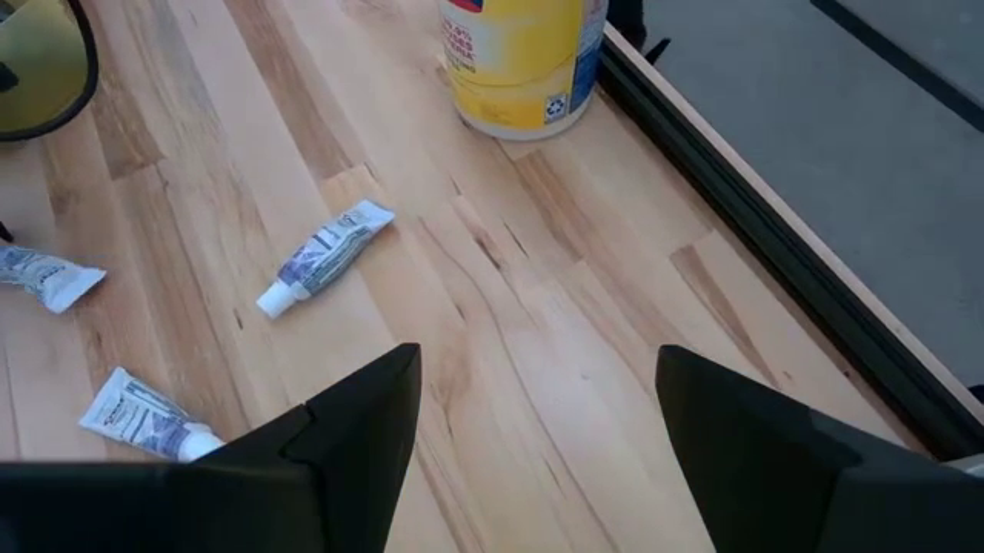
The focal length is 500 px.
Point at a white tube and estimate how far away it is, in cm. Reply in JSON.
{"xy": [59, 281], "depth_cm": 32.1}
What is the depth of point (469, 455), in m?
0.279
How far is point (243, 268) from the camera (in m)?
0.334
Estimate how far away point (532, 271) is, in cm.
32.5
